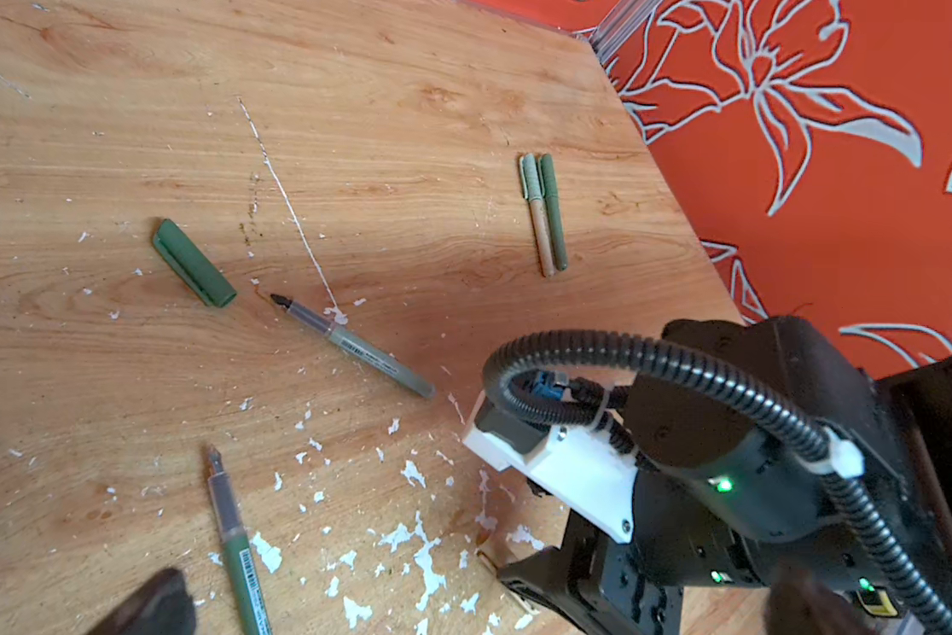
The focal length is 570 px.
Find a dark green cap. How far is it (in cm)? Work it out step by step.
Location: (193, 265)
Edge pixels: (156, 226), (227, 304)
Span in pixels = √((227 - 156)² + (304 - 226)²) = 105 px
True span ≈ 5.9 cm
Distance = focal length · true span / span in pixels = 570 · 5.9 / 105 = 32.0 cm
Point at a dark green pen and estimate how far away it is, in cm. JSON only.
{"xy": [249, 592], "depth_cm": 27.2}
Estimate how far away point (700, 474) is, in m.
0.18
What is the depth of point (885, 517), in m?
0.17
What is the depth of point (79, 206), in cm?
32.1
